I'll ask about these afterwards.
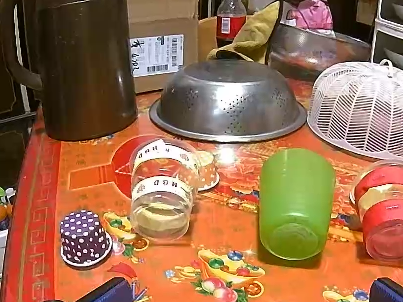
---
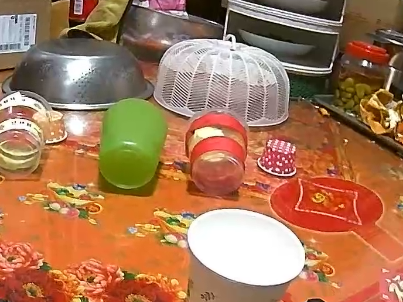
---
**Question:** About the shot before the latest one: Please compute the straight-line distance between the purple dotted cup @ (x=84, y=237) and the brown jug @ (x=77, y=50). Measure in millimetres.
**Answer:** Roughly 289 mm in a straight line.

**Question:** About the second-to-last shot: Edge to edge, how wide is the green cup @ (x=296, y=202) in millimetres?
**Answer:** Best guess: 61 mm.

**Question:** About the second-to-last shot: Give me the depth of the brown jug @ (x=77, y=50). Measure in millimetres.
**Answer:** It's about 426 mm away.

